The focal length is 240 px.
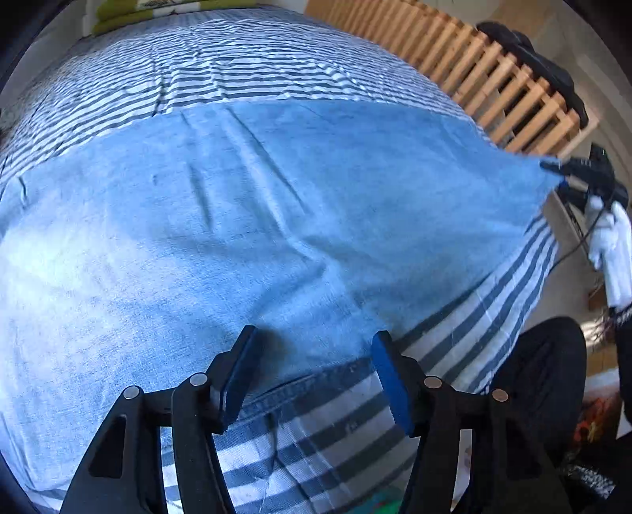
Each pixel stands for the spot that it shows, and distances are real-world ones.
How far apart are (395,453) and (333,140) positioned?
0.230 metres

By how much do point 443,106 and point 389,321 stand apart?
1.684 feet

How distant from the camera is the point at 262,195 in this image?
0.146 meters

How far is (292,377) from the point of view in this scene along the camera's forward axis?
0.347 ft

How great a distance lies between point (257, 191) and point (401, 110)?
24.7 cm

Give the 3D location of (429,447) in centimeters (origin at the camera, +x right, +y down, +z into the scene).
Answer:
(3.0, 4.7, 4.6)

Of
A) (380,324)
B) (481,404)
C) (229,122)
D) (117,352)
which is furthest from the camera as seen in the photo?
(229,122)

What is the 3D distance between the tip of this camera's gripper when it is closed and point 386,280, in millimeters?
50

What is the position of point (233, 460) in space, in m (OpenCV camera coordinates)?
(-0.038, 0.087, 0.082)

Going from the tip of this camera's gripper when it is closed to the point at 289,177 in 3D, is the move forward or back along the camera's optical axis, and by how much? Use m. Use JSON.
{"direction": "forward", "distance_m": 0.027}

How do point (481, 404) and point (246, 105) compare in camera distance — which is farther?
point (246, 105)

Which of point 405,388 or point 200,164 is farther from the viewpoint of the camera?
point 200,164

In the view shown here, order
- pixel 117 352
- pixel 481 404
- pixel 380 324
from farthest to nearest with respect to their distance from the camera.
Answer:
1. pixel 380 324
2. pixel 117 352
3. pixel 481 404

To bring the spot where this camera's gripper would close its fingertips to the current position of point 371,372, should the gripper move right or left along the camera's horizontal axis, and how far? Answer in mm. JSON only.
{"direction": "right", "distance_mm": 29}

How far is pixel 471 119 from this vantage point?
433mm

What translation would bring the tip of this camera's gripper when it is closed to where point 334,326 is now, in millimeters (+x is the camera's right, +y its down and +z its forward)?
(9, -6, -11)

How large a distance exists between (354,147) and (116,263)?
0.197 meters

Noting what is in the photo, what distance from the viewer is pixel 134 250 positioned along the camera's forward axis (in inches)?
4.18

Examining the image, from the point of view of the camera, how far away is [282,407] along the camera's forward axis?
0.326 feet

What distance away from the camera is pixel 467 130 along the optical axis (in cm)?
32.4

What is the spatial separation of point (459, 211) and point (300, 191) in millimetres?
150

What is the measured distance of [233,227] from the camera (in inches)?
5.16

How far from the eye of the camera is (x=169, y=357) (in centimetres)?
9.3

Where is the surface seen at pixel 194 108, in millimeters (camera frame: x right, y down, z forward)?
(-112, -147, 167)

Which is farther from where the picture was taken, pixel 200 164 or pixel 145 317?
pixel 200 164

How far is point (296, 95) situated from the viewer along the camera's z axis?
0.712 ft

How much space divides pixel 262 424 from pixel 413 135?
301 mm
